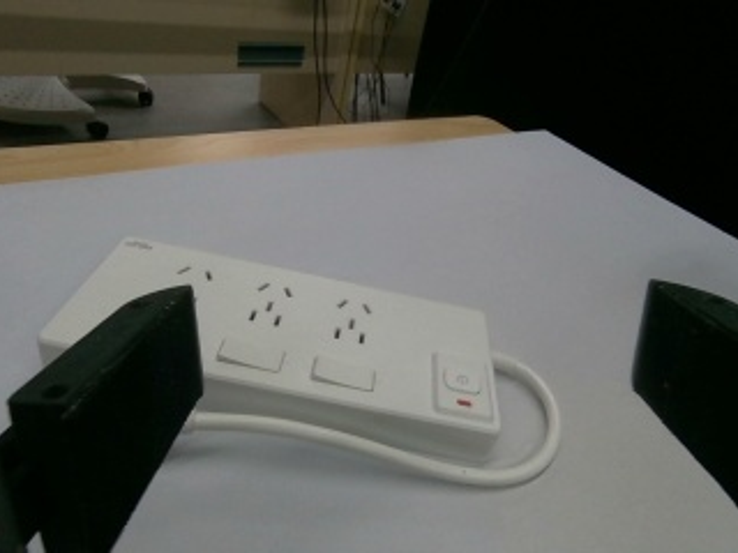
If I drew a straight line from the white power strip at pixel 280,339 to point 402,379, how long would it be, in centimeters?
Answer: Somewhere around 6.2 cm.
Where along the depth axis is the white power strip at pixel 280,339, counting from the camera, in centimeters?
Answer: 24.5 cm from the camera.
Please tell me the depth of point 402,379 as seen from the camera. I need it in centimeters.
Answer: 24.1 cm from the camera.
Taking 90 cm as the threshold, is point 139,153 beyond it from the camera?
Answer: no
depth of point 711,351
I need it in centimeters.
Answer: That's 7.8 cm.
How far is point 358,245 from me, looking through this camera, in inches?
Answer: The camera is 14.4 in from point 358,245.
